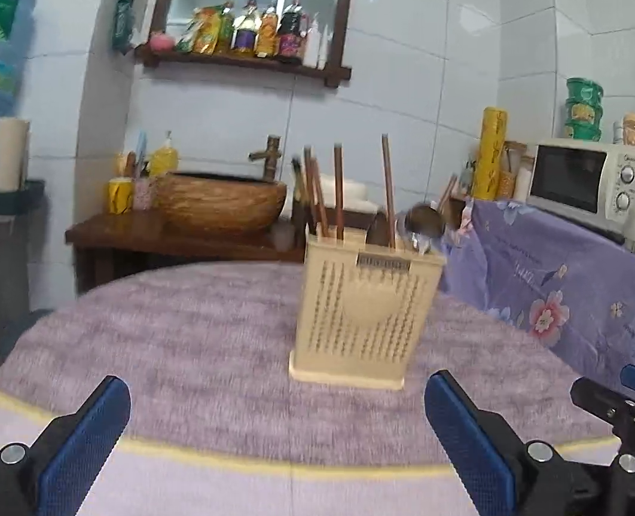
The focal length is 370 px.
Prompt: Which is closer: the cream perforated plastic utensil holder at (367, 319), the spot at pixel (381, 101)?
Response: The cream perforated plastic utensil holder at (367, 319).

Prompt: Compare the depth of the spot at pixel (271, 17) and the spot at pixel (346, 150). Which is farther?
Response: The spot at pixel (346, 150).

Prompt: How do the spot at pixel (428, 57) and the spot at pixel (290, 20) compare, which is closer to the camera?
Response: The spot at pixel (290, 20).

Prompt: Where along the depth axis is the spot at pixel (527, 45), counting from the camera?
Response: 1.15 m.

